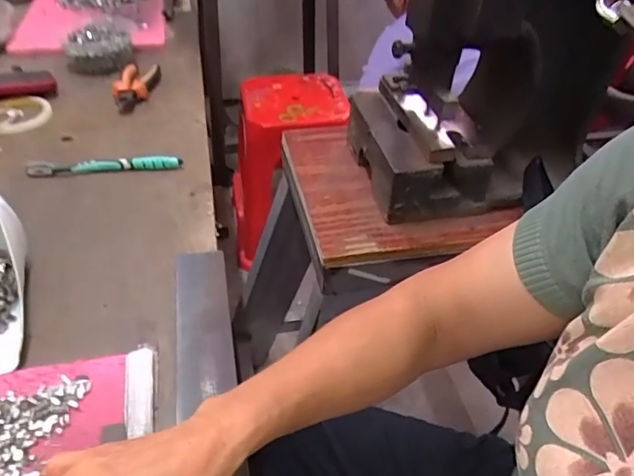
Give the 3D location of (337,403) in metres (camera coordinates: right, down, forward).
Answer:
(0.015, 0.124, 0.386)

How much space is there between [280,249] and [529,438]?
649 millimetres

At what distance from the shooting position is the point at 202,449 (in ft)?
1.03

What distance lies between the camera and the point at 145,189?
627 millimetres

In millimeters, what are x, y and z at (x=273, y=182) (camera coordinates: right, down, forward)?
(-123, -156, 1472)

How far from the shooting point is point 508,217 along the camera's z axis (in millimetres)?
676

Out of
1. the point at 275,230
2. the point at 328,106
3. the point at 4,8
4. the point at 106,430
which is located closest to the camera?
the point at 106,430

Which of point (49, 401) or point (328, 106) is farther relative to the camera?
point (328, 106)

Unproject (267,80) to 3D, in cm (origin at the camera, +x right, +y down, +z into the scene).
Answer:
(-14.0, -44.7, 147.5)

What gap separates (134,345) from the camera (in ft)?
1.53

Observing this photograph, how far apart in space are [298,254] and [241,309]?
0.625 feet

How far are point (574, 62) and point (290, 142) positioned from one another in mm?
401

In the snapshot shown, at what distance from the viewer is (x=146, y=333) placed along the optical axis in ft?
1.56

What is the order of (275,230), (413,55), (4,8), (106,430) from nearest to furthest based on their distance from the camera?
(106,430), (413,55), (275,230), (4,8)

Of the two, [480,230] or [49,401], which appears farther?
[480,230]

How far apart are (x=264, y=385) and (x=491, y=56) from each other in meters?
0.48

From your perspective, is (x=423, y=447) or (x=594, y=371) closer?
(x=594, y=371)

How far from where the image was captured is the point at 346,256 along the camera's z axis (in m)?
0.62

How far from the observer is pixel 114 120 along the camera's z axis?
2.497 feet

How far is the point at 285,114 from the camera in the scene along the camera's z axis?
1.34m

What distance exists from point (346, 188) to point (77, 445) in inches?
17.85

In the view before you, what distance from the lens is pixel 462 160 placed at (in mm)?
626

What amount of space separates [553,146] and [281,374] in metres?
0.50
